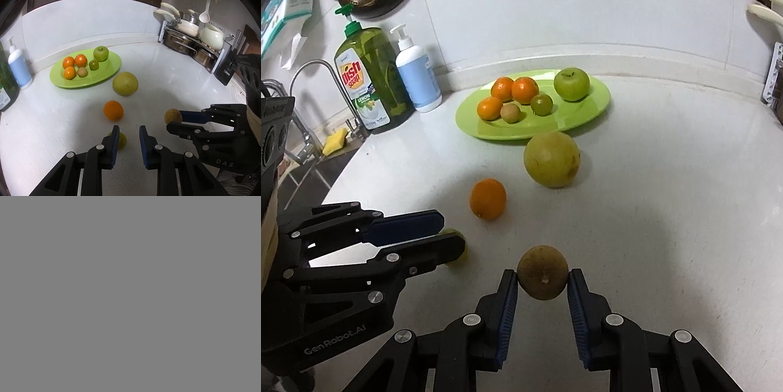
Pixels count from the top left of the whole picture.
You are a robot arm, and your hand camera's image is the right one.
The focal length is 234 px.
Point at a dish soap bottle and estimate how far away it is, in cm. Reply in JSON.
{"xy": [366, 78], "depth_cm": 27.1}
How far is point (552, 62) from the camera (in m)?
0.367
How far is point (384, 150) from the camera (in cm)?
32.6
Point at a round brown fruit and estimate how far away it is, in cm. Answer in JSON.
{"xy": [543, 272], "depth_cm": 11.0}
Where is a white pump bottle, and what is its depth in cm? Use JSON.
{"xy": [416, 74], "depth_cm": 31.3}
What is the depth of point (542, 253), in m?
0.116
